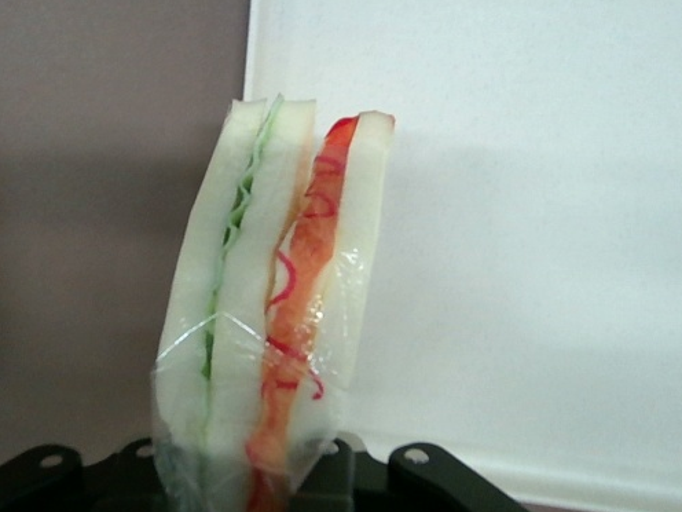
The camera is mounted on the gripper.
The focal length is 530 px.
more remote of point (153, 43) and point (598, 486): point (598, 486)
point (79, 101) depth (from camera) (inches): 9.1
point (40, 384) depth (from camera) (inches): 10.5
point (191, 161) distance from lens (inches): 9.3
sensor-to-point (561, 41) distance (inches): 8.5
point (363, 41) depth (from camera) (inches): 8.6
